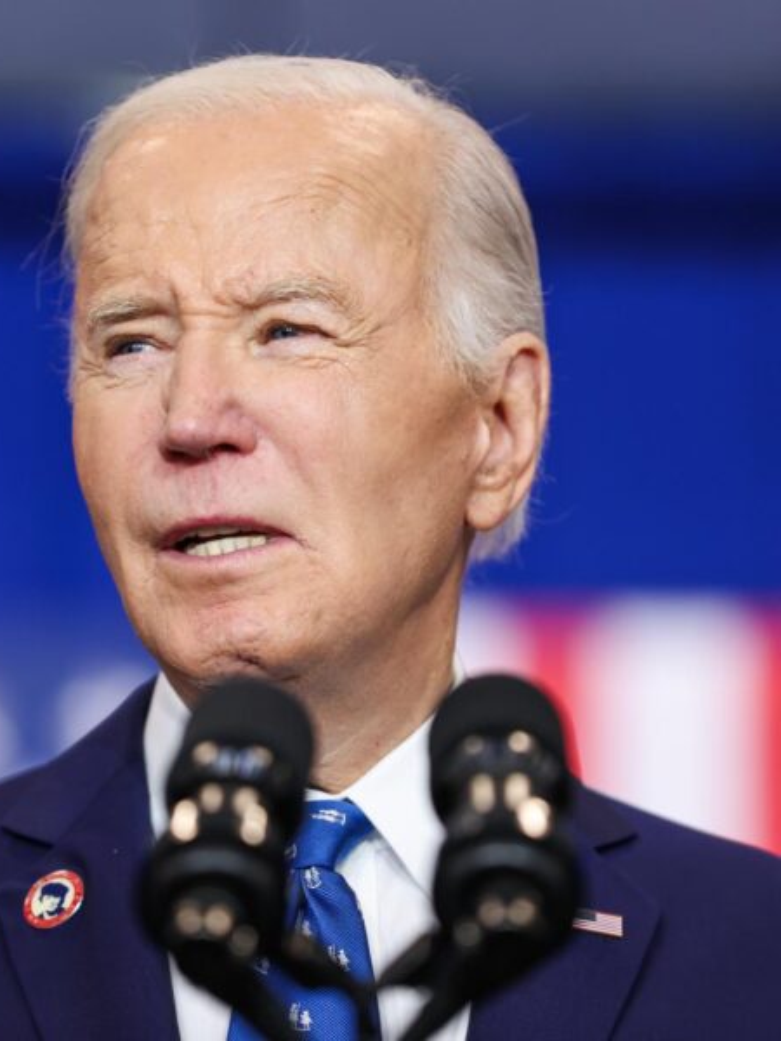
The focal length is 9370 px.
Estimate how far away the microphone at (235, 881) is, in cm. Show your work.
Edge pixels: (244, 677), (221, 1003)
Physical size across the line of sight: about 11.5 cm
Size in pixels = sqrt((244 - 221)^2 + (1003 - 677)^2) = 327 px
Depth = focal length * physical size / size in pixels = 9370 * 11.5 / 327 = 329.5 cm
